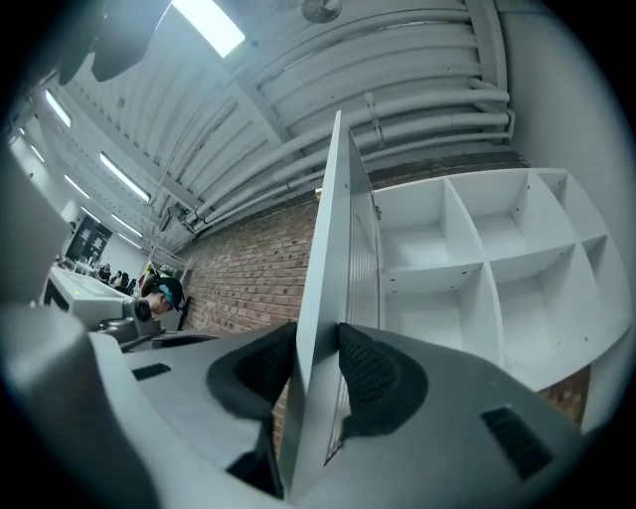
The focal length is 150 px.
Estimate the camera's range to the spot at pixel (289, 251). Maybe 102.1 cm.
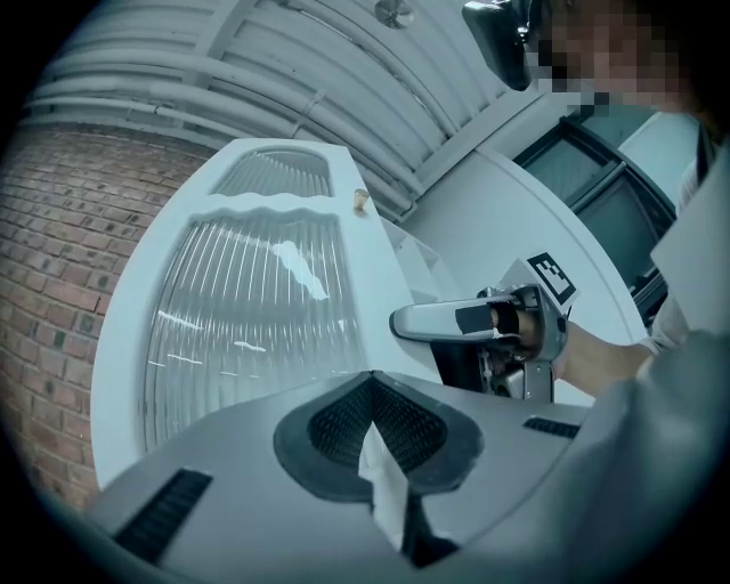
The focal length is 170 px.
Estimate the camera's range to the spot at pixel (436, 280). Maybe 84.5 cm.
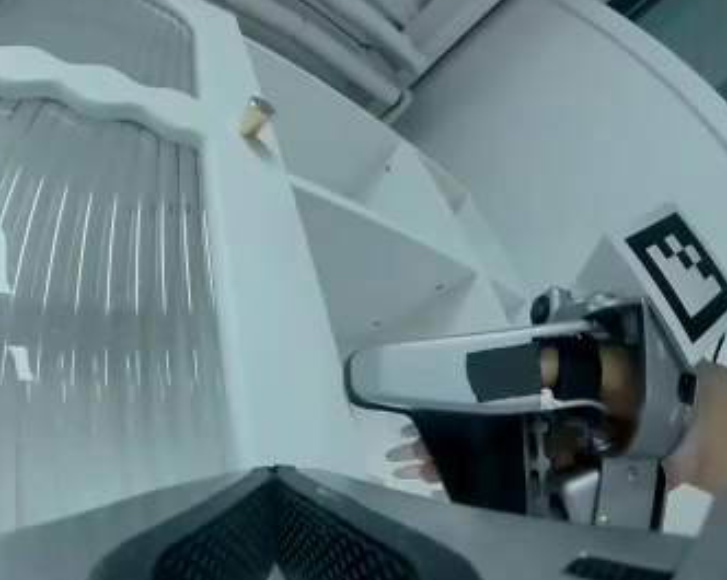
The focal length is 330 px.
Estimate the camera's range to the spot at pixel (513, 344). Maybe 12.8 cm.
